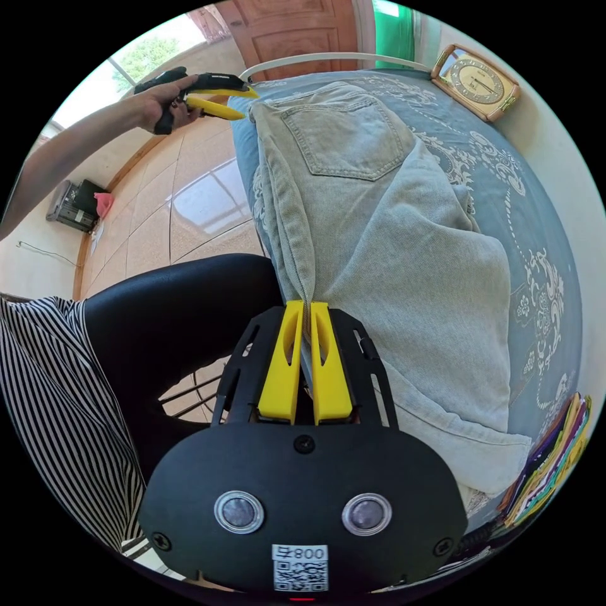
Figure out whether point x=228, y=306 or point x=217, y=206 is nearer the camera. point x=228, y=306
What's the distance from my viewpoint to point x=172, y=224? 89 centimetres
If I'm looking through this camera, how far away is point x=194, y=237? 84 centimetres
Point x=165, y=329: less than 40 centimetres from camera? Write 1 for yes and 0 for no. 1
